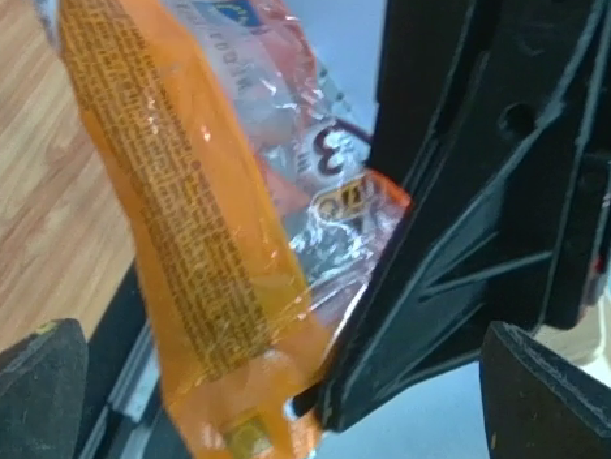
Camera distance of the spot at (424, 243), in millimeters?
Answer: 192 mm
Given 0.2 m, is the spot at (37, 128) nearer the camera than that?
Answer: No
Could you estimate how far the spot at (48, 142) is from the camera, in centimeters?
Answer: 46.7 cm
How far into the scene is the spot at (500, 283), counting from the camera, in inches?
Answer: 8.9 in
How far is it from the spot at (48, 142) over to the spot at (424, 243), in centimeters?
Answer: 32.7 cm
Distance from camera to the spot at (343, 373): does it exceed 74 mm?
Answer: Yes
